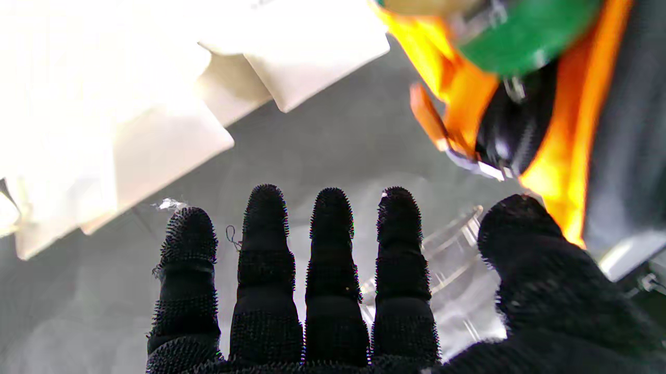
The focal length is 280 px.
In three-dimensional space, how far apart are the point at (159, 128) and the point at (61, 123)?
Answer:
15 cm
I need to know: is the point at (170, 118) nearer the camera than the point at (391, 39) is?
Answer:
Yes
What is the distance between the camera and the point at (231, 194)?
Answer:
59 cm
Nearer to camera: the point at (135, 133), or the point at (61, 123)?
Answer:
The point at (61, 123)
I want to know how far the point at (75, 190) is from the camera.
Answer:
53 cm
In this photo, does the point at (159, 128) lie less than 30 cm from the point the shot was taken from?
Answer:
No
